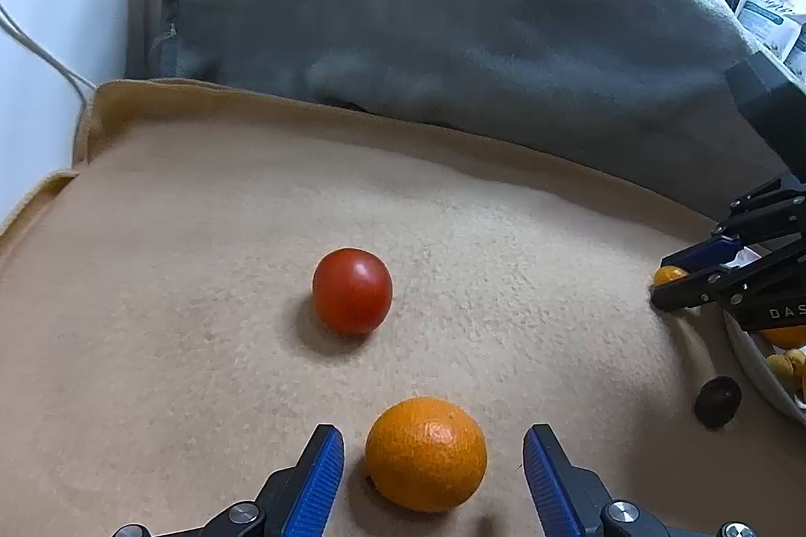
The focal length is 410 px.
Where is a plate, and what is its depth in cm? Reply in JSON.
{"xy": [769, 382], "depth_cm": 17.5}
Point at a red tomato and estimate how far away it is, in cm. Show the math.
Position in the image: (353, 290)
Edges: (352, 248), (352, 337)
Apparent span = 337 - 248 = 89 px
Real span ≈ 3.3 cm
Distance = focal length · real span / apparent span = 410 · 3.3 / 89 = 15.2 cm
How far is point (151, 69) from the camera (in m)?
0.18
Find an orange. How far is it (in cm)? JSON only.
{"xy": [426, 455], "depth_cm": 10.5}
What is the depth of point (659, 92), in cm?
21.1
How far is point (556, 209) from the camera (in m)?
0.25
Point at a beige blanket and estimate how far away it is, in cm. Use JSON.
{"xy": [176, 258], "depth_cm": 15.1}
